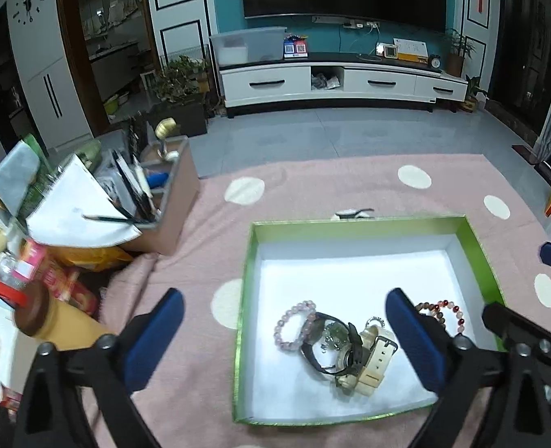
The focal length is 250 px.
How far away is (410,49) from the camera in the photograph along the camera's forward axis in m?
1.49

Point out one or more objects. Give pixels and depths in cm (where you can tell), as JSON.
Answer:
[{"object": "black watch", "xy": [318, 352], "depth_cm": 24.2}, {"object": "red bead bracelet", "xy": [448, 313]}, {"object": "pale pink bead bracelet", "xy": [292, 327]}, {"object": "pink desk organiser", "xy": [169, 201], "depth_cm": 33.6}, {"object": "green box", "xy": [246, 286], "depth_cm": 23.3}, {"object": "cream-strap watch", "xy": [373, 364], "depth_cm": 17.7}]

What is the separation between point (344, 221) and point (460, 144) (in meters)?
1.70

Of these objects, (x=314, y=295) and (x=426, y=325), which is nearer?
(x=426, y=325)

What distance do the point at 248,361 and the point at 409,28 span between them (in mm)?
2368

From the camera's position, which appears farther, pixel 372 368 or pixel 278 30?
pixel 278 30

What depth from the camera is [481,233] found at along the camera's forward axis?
0.32 meters

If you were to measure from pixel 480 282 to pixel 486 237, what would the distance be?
152mm

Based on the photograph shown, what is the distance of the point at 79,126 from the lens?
177.3 cm

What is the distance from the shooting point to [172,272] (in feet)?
1.07

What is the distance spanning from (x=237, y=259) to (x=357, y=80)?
66.88 inches

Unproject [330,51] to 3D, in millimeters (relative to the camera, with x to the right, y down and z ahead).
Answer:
(427, -1363, 1600)

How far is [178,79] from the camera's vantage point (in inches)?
57.62

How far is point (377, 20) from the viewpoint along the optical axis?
52.41 inches

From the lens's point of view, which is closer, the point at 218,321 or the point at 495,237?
the point at 218,321

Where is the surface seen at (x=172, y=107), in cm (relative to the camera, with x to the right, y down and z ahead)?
(-69.4, -77.3, 144.0)

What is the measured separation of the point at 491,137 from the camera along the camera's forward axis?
142.8 centimetres

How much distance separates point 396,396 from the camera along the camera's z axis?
194 millimetres
